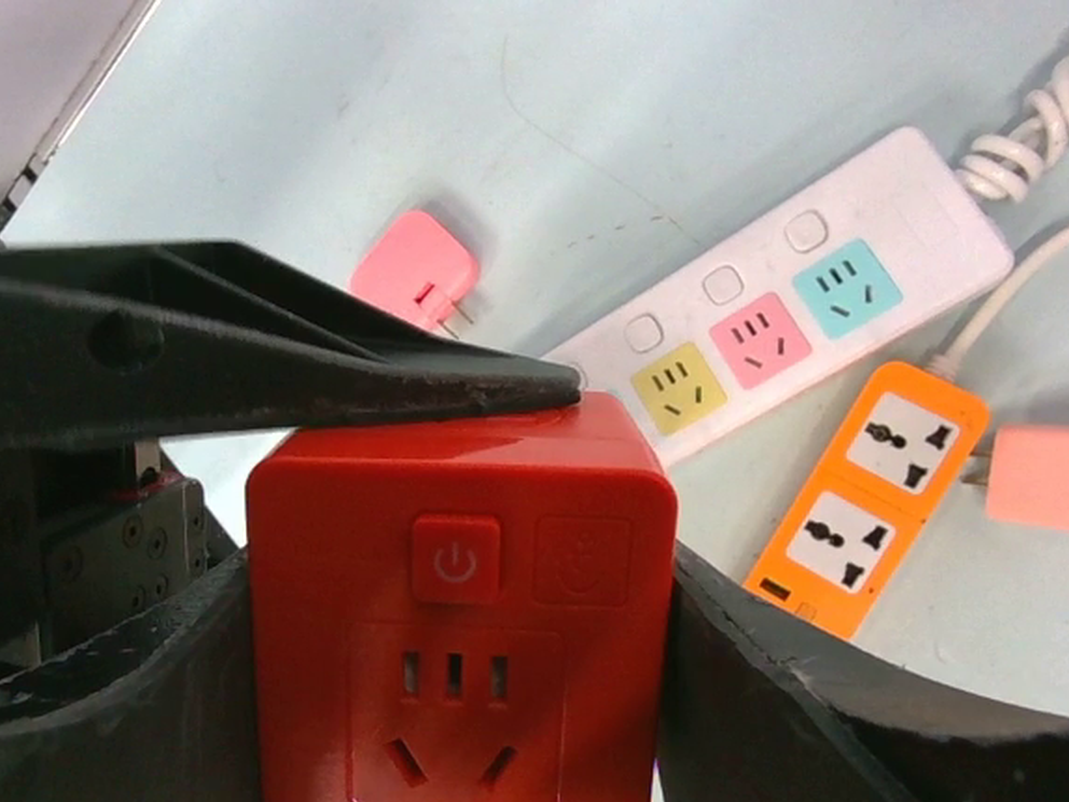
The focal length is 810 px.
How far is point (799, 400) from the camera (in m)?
0.385
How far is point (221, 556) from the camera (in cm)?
50.7
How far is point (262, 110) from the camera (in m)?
0.508
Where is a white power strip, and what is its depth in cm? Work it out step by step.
Pixel: (879, 250)
Edge pixels: (735, 235), (826, 376)
Size in the image = √((826 - 735)² + (376 - 235)²) = 168 px
Actual size ≈ 7.7 cm
Depth = focal length × actual size / size in the image = 810 × 7.7 / 168 = 37.1 cm
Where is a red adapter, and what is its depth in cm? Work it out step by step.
Pixel: (461, 541)
Edge pixels: (254, 619), (665, 619)
Size in the image = 665 - 254 = 411 px
Actual size ≈ 5.6 cm
Depth = focal length × actual size / size in the image = 810 × 5.6 / 411 = 11.0 cm
